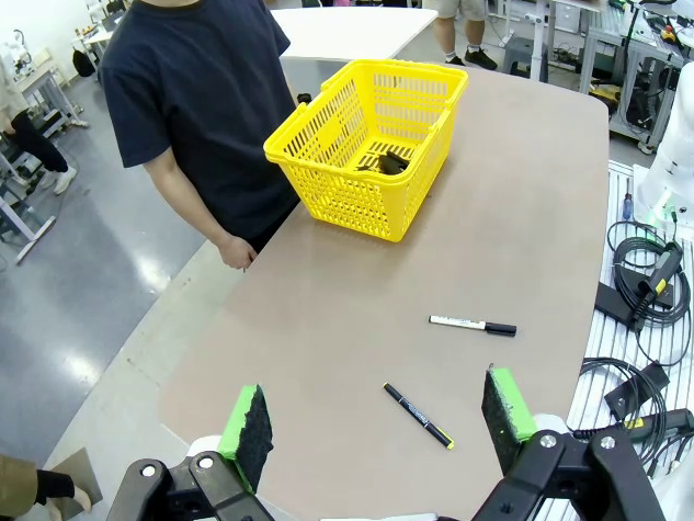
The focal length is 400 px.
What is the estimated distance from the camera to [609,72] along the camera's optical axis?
2209 mm

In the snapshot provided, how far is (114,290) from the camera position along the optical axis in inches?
79.66

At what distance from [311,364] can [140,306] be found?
5.538ft

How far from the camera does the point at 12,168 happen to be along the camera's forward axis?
3007mm

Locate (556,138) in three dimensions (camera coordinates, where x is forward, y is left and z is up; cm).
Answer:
(81.9, -49.4, 28.9)

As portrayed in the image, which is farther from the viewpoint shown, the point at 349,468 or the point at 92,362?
the point at 92,362

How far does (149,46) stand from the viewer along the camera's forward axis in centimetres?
57.9

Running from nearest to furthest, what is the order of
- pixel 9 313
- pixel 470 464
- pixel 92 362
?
pixel 470 464 → pixel 92 362 → pixel 9 313

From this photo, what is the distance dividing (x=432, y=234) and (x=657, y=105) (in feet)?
7.923

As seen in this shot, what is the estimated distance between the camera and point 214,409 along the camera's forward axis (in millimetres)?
570

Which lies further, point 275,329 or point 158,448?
point 158,448

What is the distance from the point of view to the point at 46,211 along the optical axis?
268.3 cm

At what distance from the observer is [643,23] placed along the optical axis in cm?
163.4

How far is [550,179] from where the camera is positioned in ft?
2.444

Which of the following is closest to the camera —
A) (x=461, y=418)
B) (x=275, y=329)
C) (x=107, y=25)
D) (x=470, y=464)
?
(x=470, y=464)

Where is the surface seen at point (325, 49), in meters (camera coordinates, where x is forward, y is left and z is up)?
(1.294, 0.079, 0.759)

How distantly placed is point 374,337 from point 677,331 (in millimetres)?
669

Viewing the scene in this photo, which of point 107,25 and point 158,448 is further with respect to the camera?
point 107,25

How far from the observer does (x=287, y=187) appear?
972 millimetres

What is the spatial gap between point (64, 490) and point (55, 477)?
7.3cm

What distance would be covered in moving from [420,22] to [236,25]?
3.232ft

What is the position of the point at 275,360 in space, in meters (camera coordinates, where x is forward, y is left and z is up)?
(0.607, 0.113, -0.157)

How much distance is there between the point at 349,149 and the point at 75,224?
102.51 inches
